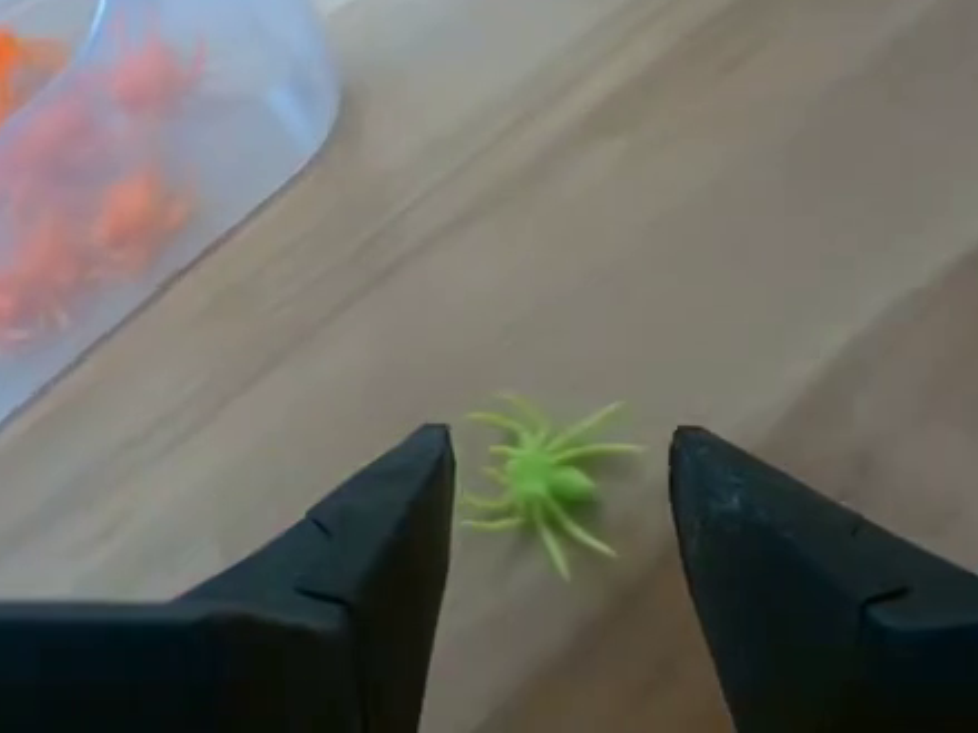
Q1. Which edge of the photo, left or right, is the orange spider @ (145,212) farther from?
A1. right

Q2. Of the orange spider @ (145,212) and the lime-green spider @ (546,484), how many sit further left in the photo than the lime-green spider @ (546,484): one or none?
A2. one

